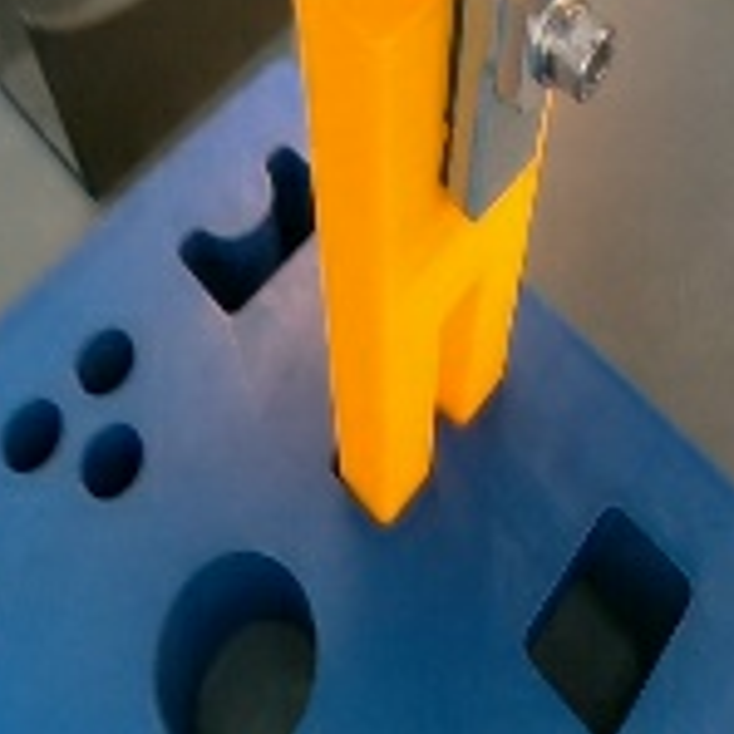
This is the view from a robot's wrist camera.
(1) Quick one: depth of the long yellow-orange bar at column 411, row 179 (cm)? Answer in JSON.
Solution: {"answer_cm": 13.2}
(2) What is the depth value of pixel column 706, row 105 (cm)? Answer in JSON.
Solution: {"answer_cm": 33.5}
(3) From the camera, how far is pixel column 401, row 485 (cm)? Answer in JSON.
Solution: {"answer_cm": 20.9}
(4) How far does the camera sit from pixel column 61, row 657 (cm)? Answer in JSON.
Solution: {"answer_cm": 21.0}
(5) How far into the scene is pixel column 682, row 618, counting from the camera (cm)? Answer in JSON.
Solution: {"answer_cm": 21.0}
